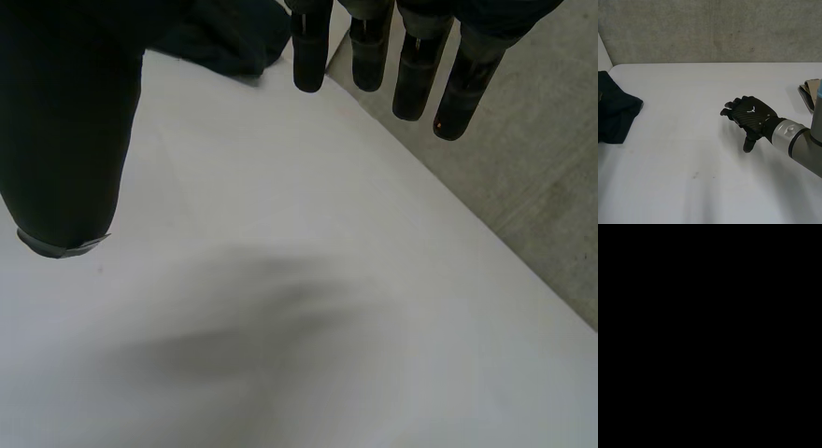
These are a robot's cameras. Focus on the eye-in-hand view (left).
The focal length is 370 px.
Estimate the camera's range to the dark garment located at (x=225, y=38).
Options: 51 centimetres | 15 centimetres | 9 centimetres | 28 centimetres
51 centimetres
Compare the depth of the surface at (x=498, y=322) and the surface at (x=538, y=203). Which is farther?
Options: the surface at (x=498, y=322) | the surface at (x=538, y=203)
the surface at (x=538, y=203)
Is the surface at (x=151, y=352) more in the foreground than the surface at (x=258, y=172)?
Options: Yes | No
Yes
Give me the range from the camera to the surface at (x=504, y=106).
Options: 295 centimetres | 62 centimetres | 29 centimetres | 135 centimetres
62 centimetres
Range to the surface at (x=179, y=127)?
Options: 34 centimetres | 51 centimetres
34 centimetres
